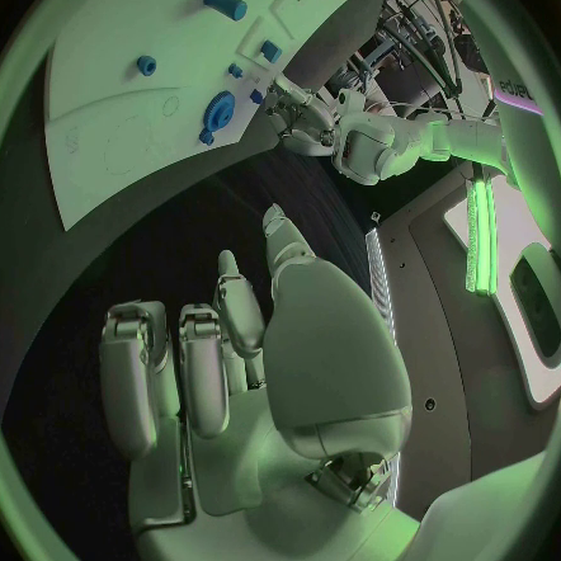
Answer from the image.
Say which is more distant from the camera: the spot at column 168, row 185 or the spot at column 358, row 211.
The spot at column 358, row 211 is further.

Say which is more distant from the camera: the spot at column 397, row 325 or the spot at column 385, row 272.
The spot at column 385, row 272 is further.

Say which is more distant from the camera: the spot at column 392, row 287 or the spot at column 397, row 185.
The spot at column 397, row 185 is further.

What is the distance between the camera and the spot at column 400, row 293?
The camera is 5.2 ft from the spot at column 400, row 293.

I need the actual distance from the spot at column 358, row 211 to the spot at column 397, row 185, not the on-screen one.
Estimated: 2.5 ft.

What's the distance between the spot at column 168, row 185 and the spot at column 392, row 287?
Around 6.9 ft.

